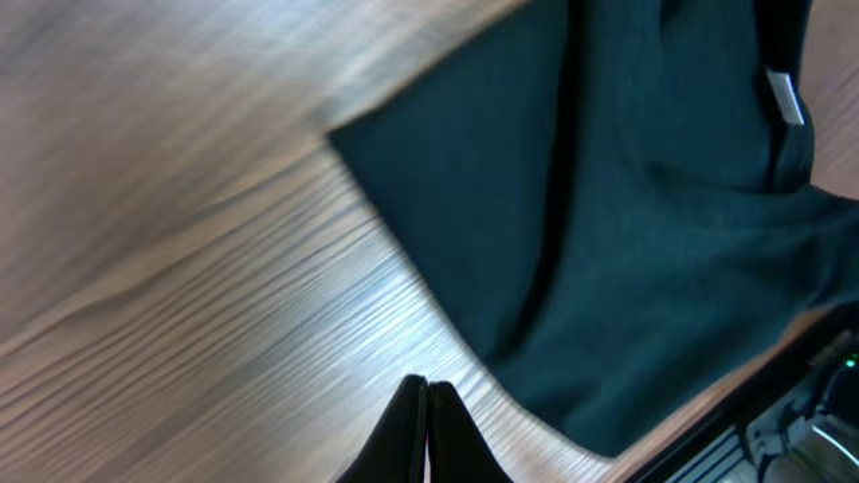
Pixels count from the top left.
If the robot turns its camera a little to the right, does the black T-shirt at (580, 168) move toward the middle of the view? -> yes
Of the two upright gridlines in a rule-of-thirds overlay, which one, left or right, is more distant from the white tag at (780, 79)? -> left
Viewed in portrait after a clockwise quarter-turn, does the black T-shirt at (580, 168) lie toward the top or bottom? -> bottom
To spot the white tag at (780, 79) near the beginning of an edge-to-edge sweep of the photo, should the sweep begin at the left or right edge? -> right
